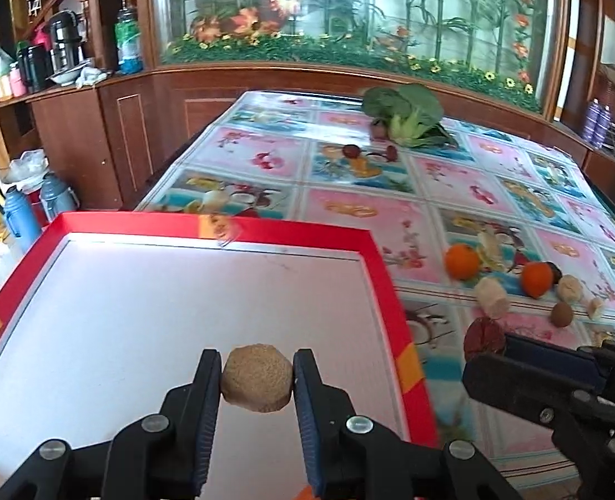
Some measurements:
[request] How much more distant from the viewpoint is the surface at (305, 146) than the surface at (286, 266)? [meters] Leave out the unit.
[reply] 0.20
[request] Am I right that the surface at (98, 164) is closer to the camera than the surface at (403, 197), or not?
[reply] nope
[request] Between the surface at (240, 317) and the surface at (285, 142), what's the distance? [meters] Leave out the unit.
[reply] 0.32
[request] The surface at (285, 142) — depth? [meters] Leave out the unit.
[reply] 0.47
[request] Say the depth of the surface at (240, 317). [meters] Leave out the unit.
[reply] 0.21
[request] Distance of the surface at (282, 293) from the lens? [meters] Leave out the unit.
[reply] 0.23
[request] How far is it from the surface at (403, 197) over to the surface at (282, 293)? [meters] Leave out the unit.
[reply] 0.21
